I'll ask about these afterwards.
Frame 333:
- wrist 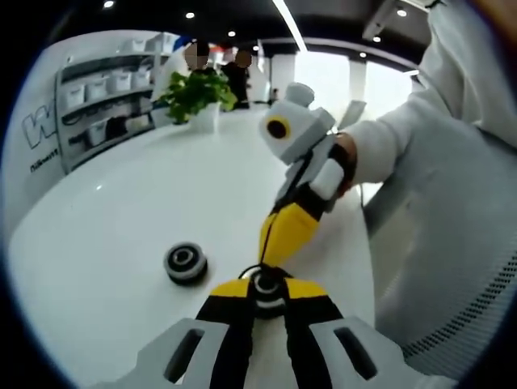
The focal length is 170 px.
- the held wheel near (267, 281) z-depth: 12.0 cm
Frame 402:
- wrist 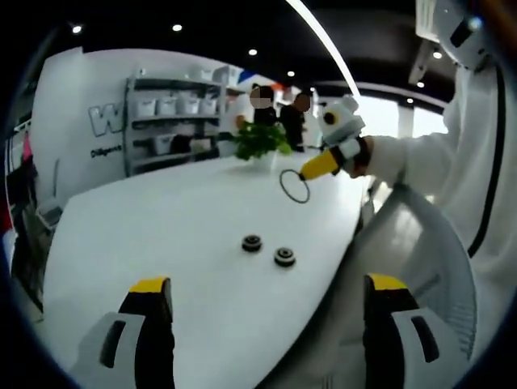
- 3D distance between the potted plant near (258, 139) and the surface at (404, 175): 76.5 cm
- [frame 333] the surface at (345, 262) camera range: 15.6 cm
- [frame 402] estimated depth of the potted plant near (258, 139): 90.3 cm
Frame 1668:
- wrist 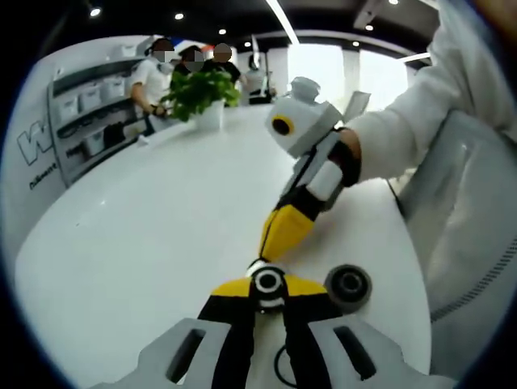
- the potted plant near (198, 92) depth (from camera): 54.5 cm
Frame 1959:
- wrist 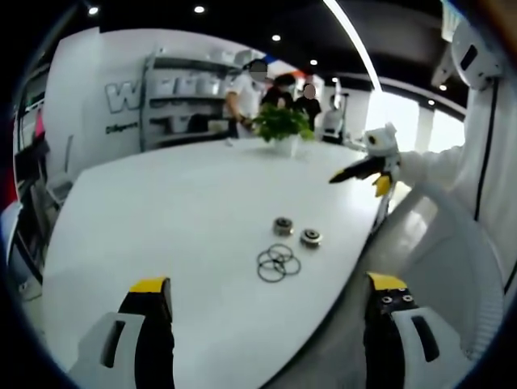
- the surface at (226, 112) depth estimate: 274.0 cm
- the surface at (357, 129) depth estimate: 425.3 cm
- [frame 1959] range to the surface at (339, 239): 32.6 cm
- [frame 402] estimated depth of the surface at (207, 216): 47.9 cm
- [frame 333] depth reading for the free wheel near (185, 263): 13.0 cm
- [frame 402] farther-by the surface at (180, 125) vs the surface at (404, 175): 212.7 cm
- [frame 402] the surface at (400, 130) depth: 338.4 cm
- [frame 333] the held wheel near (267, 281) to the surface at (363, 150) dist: 17.9 cm
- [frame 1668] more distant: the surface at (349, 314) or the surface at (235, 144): the surface at (235, 144)
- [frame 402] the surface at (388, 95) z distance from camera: 325.1 cm
